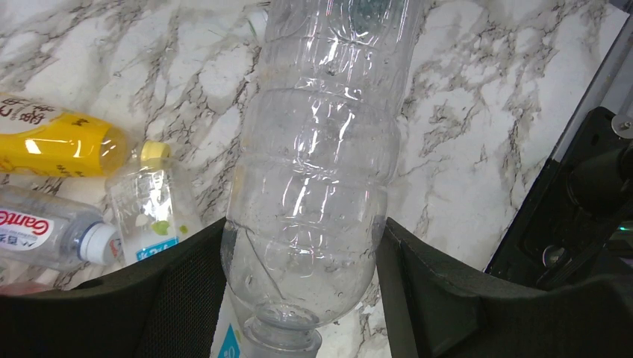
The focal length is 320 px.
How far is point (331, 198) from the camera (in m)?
0.107
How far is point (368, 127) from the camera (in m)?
0.111
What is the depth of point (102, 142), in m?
0.267
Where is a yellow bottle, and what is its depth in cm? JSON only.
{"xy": [58, 142], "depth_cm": 25.7}
